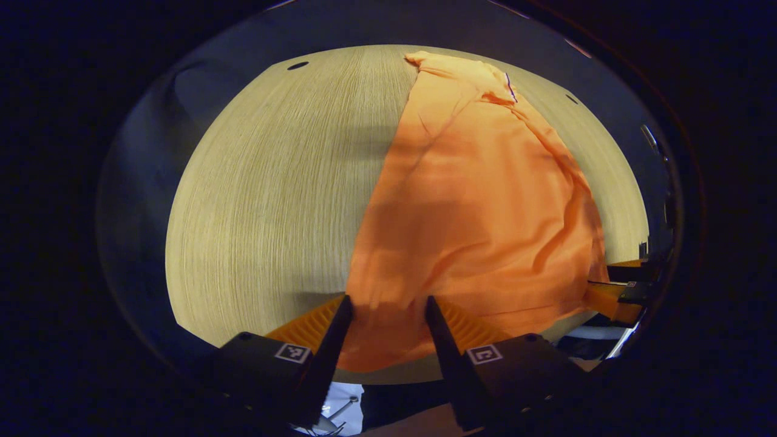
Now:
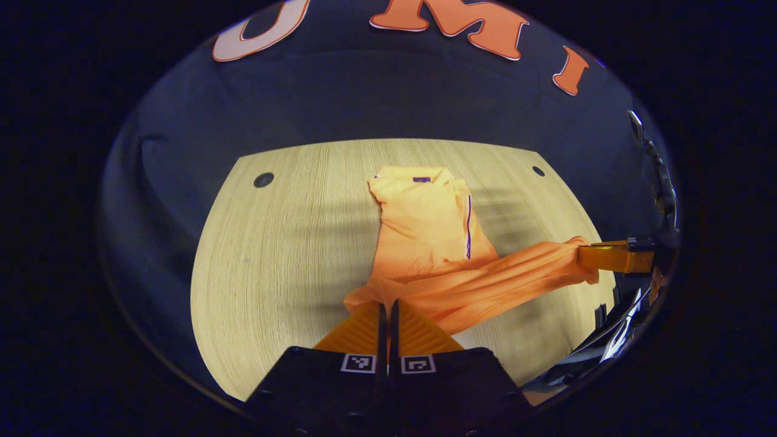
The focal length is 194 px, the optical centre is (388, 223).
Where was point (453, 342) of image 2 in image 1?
on the gripper
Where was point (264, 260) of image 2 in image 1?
[289, 104]
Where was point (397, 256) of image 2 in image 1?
[436, 93]
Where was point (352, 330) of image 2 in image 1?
on the gripper
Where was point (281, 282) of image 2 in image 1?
[303, 113]
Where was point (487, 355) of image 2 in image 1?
on the gripper
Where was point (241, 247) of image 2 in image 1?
[265, 105]
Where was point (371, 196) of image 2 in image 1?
[408, 67]
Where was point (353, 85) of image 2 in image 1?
out of view
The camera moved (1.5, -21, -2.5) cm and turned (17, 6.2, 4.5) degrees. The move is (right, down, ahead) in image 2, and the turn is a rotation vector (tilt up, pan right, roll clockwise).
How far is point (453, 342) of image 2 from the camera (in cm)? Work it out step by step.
Same point in image 1: it moves with the camera, so can't triangulate
Estimated depth: about 8.3 cm
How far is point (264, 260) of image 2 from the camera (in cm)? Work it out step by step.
Same point in image 1: (289, 104)
Lens distortion: too large to triangulate
Estimated depth: about 29.3 cm
